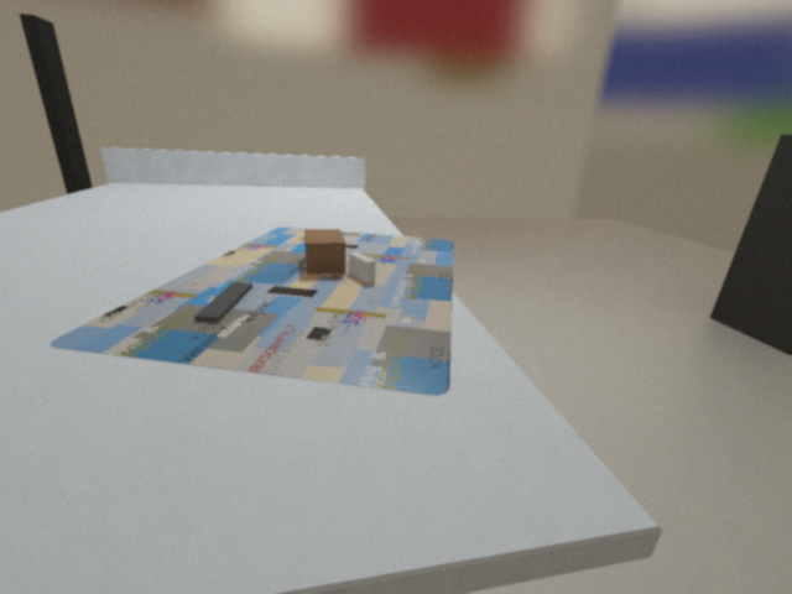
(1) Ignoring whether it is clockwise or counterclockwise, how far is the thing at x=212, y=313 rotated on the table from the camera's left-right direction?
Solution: approximately 90 deg
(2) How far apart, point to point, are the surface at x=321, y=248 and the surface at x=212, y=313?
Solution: approximately 215 mm
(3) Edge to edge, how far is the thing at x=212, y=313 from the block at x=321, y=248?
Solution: approximately 96 mm
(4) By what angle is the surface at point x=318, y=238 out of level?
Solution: approximately 1 deg
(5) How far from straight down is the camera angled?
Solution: approximately 68 deg
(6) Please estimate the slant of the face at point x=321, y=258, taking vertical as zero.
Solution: approximately 0 deg
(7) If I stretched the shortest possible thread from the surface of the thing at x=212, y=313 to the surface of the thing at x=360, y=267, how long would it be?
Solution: approximately 160 mm
